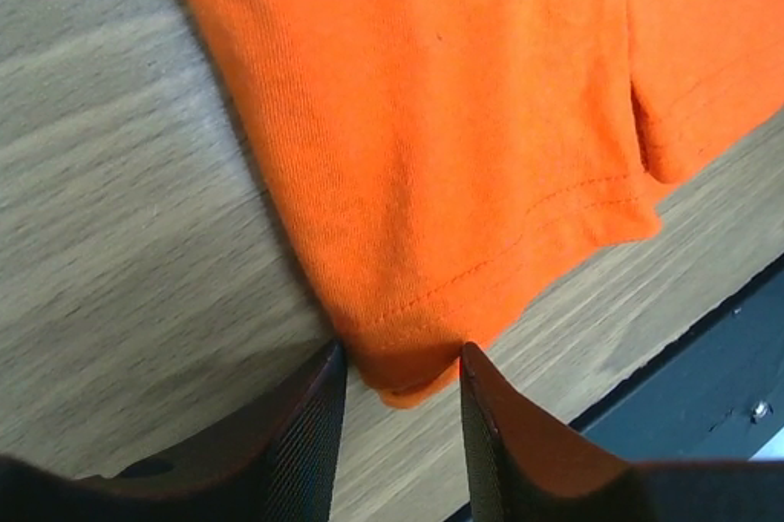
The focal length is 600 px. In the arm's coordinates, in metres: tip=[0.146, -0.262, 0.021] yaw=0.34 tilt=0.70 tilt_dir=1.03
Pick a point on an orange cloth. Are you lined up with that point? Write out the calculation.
Orange cloth: at (472, 86)
Going straight down, the gripper lands at: (397, 353)
Error right in the picture ≈ 0.021 m
Error up in the picture ≈ 0.063 m
Picture right, in the arm's axes = (cos(yaw), sin(yaw)) = (cos(0.34), sin(0.34)) = (0.943, 0.333)
Picture up, in the arm's axes = (-sin(yaw), cos(yaw)) = (-0.333, 0.943)
Move = error right × picture right + error up × picture up = 0.021 × (0.943, 0.333) + 0.063 × (-0.333, 0.943) = (-0.001, 0.066) m
New position = tip + move = (0.146, -0.262) + (-0.001, 0.066) = (0.145, -0.196) m
Length of the move = √((-0.001)² + 0.066²) = 0.066 m
Lined up (within 0.02 m)? 0.066 ≥ 0.02, so no
